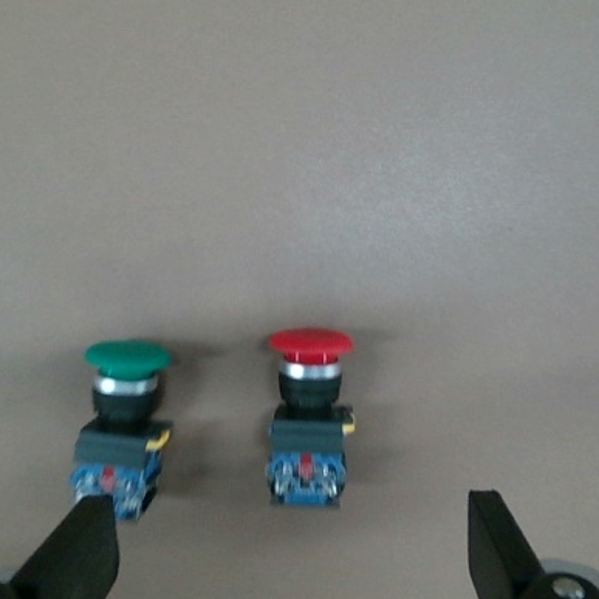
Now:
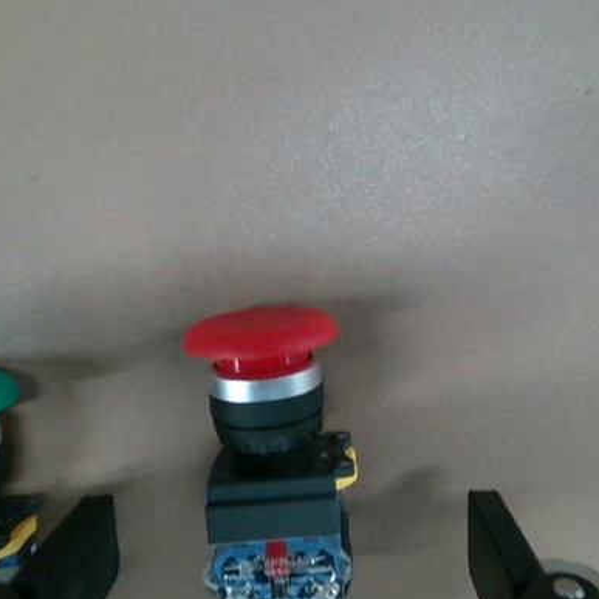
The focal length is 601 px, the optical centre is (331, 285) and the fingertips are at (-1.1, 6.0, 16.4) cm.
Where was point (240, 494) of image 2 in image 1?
[290, 426]
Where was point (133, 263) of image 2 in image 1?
[239, 295]
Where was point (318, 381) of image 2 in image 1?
[339, 372]
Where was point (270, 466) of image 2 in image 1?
[308, 413]
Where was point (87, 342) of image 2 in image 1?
[208, 337]
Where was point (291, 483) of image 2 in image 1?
[318, 424]
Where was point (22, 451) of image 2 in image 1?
[165, 394]
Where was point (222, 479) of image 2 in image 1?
[280, 417]
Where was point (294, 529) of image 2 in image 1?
[317, 449]
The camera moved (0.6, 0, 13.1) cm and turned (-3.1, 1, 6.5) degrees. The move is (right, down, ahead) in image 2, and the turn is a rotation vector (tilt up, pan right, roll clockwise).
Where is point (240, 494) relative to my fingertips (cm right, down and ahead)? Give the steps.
Match in image 1: (290, 426)
Lens distortion: small
With the camera's turn undone = (290, 426) rotated by (3.1, -1, -6.5) degrees = (294, 397)
Parallax in y = 397 - 494 = -97 px
Pixels from centre = 397 - 285 = 112 px
Depth = (focal length * move down - pixels from centre * move ahead) / parallax = (601 * 0 - 112 * 13.1) / (-97) = (0 - 1467.2) / (-97) = -1467.2 / (-97) = 15.1 cm
Right of the camera = (x - centre x) * depth / focal length = (240 - 331) * 15.1 / 601 = -2.3 cm
Down from the camera = (y - centre y) * depth / focal length = (494 - 285) * 15.1 / 601 = 5.3 cm
From the fingertips = (right, down, depth) - fingertips = (-2.3, 5.3, 15.1) - (-1.1, 6.0, 16.4) = (-1.2, -0.7, -1.3) cm
If I closed now, would that point be between the fingertips? yes
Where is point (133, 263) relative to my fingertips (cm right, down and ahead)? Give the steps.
Match in image 1: (239, 295)
Lens distortion: small
With the camera's turn undone = (239, 295) rotated by (3.1, -1, -6.5) degrees = (228, 274)
Parallax in x = 228 - 133 = 95 px
Pixels from centre = 228 - 331 = -103 px
Depth = (focal length * move right - pixels from centre * move ahead) / parallax = (601 * 0.6 - (-103) * 13.1) / 95 = (360.6 - (-1349.3)) / 95 = 1709.9 / 95 = 18.0 cm
Right of the camera = (x - centre x) * depth / focal length = (133 - 331) * 18.0 / 601 = -5.9 cm
Down from the camera = (y - centre y) * depth / focal length = (263 - 285) * 18.0 / 601 = -0.7 cm
From the fingertips = (right, down, depth) - fingertips = (-5.9, -0.7, 18.0) - (-1.1, 6.0, 16.4) = (-4.8, -6.7, 1.6) cm
If I closed now, would that point be between the fingertips? no
